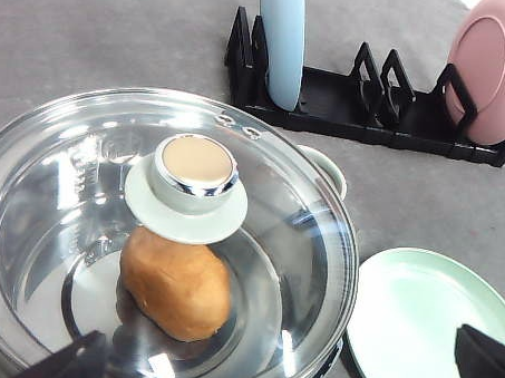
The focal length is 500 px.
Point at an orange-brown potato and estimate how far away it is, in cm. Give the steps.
Location: (178, 281)
Opposite edges: (129, 239), (223, 322)
Span in the image = √((223 - 129)² + (322 - 239)²) = 125 px
True span ≈ 8.7 cm
Depth = focal length · true span / span in the image = 500 · 8.7 / 125 = 34.8 cm
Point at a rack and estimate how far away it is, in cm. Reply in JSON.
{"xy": [357, 105], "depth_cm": 70.3}
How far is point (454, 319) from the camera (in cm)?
53.3
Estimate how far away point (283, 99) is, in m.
0.577
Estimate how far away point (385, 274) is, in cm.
53.2
